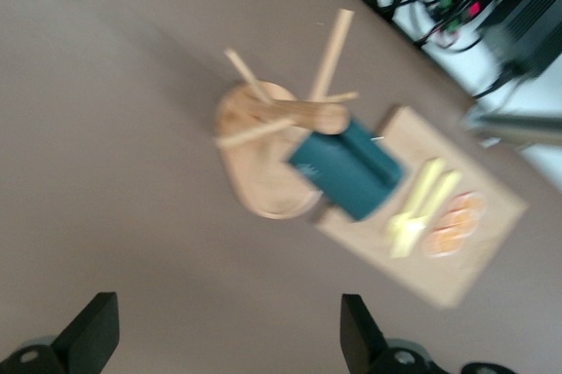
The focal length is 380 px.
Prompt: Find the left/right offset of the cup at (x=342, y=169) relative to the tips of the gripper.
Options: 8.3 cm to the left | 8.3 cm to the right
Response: 8.3 cm to the right

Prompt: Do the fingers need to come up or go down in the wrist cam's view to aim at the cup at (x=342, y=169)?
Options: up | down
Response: up

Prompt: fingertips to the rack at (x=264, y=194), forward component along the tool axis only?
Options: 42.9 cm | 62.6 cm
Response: 42.9 cm

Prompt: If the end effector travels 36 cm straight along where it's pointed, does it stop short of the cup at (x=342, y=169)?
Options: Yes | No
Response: No

